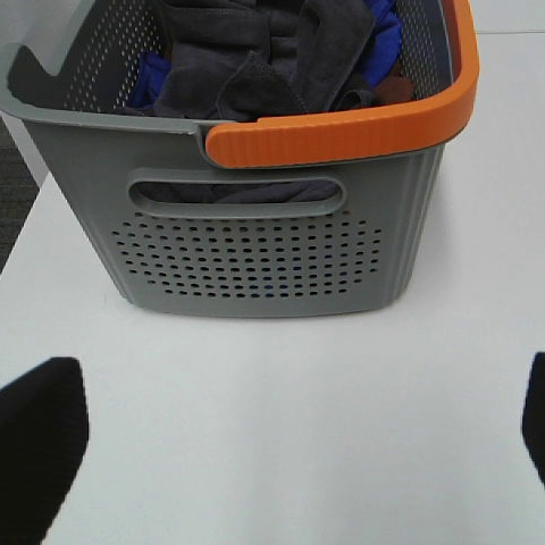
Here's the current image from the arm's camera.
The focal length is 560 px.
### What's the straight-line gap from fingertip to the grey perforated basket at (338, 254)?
24.0 cm

